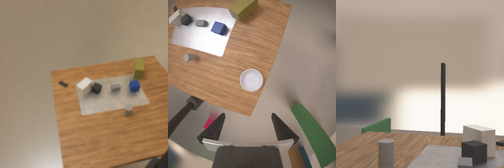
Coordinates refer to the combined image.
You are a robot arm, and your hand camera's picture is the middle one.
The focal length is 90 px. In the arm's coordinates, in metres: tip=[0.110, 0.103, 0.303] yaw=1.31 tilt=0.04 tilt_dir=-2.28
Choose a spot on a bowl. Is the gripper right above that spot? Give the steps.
Bowl: pixel (251, 79)
Going straight down, the gripper lands at: (250, 77)
Gap right in the picture ≈ 0.004 m
Gap up in the picture ≈ -0.011 m
Picture right, in the arm's axes = (cos(yaw), sin(yaw)) = (cos(1.31), sin(1.31)) = (0.258, 0.966)
Picture up, in the arm's axes = (-sin(yaw), cos(yaw)) = (-0.966, 0.258)
Move = gap right × picture right + gap up × picture up = 0.004 × (0.258, 0.966) + (-0.011) × (-0.966, 0.258) = (0.012, 0.001) m
Target = tip + move = (0.110, 0.103) + (0.012, 0.001) = (0.122, 0.104) m
Distance to move = √(0.012² + 0.001²) = 0.012 m
Lined up (within 0.02 m)? 0.012 < 0.02, so yes
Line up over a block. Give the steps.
Block: pixel (219, 28)
Going straight down, the gripper lands at: (250, 77)
Gap right in the picture ≈ -0.125 m
Gap up in the picture ≈ 0.224 m
Picture right, in the arm's axes = (cos(yaw), sin(yaw)) = (cos(1.31), sin(1.31)) = (0.258, 0.966)
Picture up, in the arm's axes = (-sin(yaw), cos(yaw)) = (-0.966, 0.258)
Move = gap right × picture right + gap up × picture up = -0.125 × (0.258, 0.966) + 0.224 × (-0.966, 0.258) = (-0.249, -0.063) m
Target = tip + move = (0.110, 0.103) + (-0.249, -0.063) = (-0.139, 0.040) m
Distance to move = √((-0.249)² + (-0.063)²) = 0.257 m
Lined up before moving (within 0.02 m)? 0.257 ≥ 0.02, so no
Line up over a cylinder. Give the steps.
Cylinder: pixel (189, 57)
Going straight down, the gripper lands at: (250, 77)
Gap right in the picture ≈ -0.273 m
Gap up in the picture ≈ 0.113 m
Picture right, in the arm's axes = (cos(yaw), sin(yaw)) = (cos(1.31), sin(1.31)) = (0.258, 0.966)
Picture up, in the arm's axes = (-sin(yaw), cos(yaw)) = (-0.966, 0.258)
Move = gap right × picture right + gap up × picture up = -0.273 × (0.258, 0.966) + 0.113 × (-0.966, 0.258) = (-0.180, -0.235) m
Target = tip + move = (0.110, 0.103) + (-0.180, -0.235) = (-0.070, -0.132) m
Distance to move = √((-0.180)² + (-0.235)²) = 0.296 m
Lined up before moving (within 0.02 m)? 0.296 ≥ 0.02, so no
